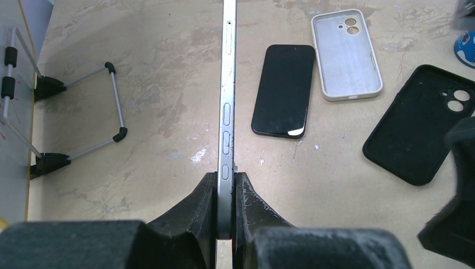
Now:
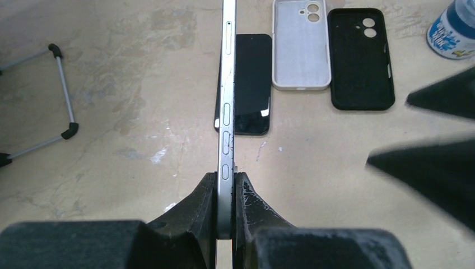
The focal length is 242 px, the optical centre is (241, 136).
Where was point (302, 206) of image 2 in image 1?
[342, 202]
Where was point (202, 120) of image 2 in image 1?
[239, 122]
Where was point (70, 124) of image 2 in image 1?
[120, 128]
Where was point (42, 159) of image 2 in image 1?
[96, 160]
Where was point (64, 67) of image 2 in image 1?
[116, 81]
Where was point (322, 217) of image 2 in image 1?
[363, 214]
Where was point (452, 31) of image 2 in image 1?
out of view
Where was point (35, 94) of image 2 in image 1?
[91, 105]
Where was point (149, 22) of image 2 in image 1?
[190, 39]
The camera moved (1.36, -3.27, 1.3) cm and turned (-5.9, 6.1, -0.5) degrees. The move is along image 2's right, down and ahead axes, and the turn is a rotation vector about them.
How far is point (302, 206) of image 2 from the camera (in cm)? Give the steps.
Match in image 1: (342, 202)
Lens distortion: small
Without the rotation = (342, 202) rotated by (5.9, -6.1, 0.5) degrees = (311, 175)
Parallax in y = 175 - 206 = -31 px
Pixels from centre = 175 - 136 = 39 px
Depth = (focal length * move down - pixels from centre * move ahead) / parallax = (242 * (-3.27) - 39 * 1.3) / (-31) = (-791.34 - 50.7) / (-31) = -842.04 / (-31) = 27.2 cm
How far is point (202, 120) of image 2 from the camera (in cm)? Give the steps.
Match in image 1: (239, 122)
Lens distortion: small
Without the rotation = (239, 122) rotated by (5.9, -6.1, 0.5) degrees = (213, 96)
Parallax in y = 96 - 120 = -24 px
Pixels from centre = 96 - 136 = -40 px
Depth = (focal length * move down - pixels from centre * move ahead) / parallax = (242 * (-3.27) - (-40) * 1.3) / (-24) = (-791.34 - (-52)) / (-24) = -739.34 / (-24) = 30.8 cm
